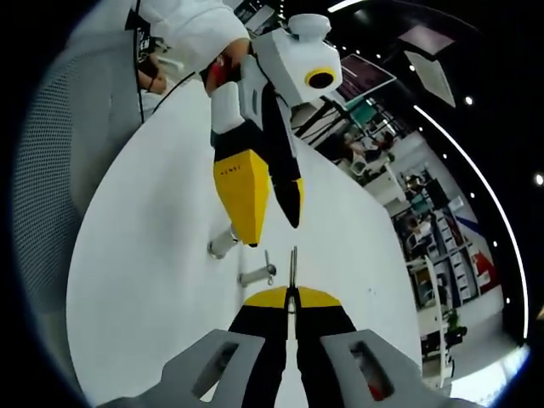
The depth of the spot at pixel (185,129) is 266 mm.
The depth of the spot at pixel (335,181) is 601 mm.
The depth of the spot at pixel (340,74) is 122 mm.
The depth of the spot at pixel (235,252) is 228 mm.
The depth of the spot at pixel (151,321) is 113 mm.
